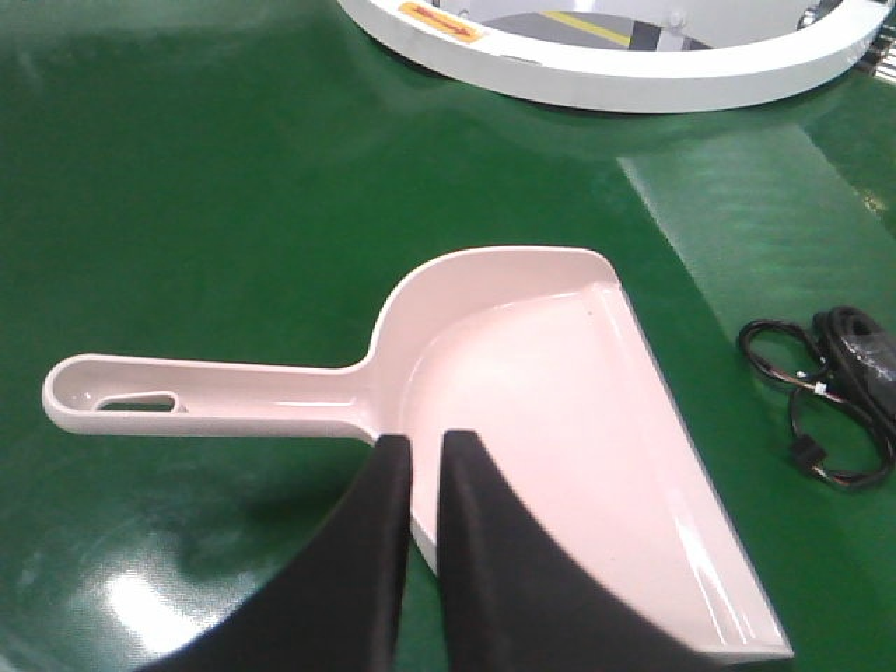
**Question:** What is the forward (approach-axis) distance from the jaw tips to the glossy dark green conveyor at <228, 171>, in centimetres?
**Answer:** 39.5 cm more.

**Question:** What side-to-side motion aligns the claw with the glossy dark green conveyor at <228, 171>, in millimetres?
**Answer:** 132 mm left, approximately.

